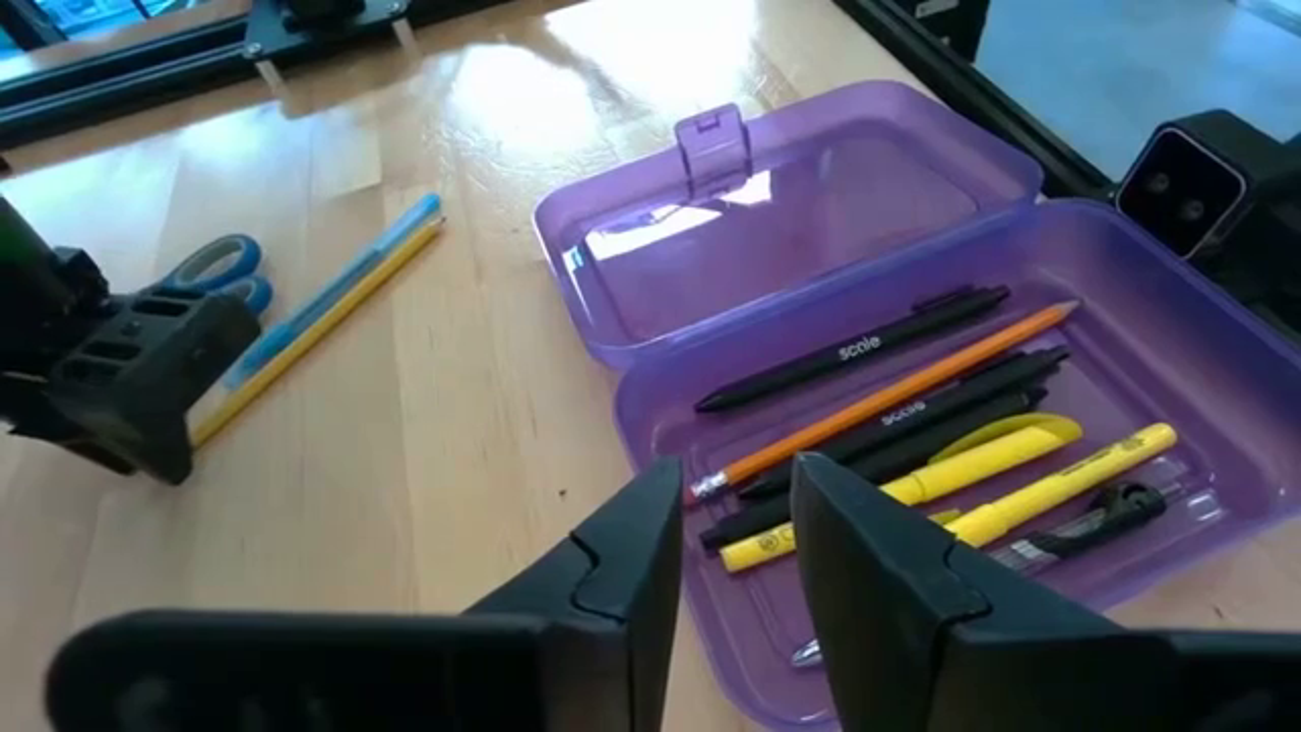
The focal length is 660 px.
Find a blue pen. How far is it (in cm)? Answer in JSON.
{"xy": [277, 336], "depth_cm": 33.7}
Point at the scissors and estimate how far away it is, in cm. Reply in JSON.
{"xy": [218, 271], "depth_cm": 37.3}
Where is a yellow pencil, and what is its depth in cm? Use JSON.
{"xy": [427, 232], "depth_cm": 37.3}
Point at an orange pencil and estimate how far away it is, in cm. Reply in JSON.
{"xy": [1049, 316], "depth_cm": 27.7}
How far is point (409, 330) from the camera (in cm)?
33.7
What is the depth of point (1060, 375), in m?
0.270
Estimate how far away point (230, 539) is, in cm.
27.9
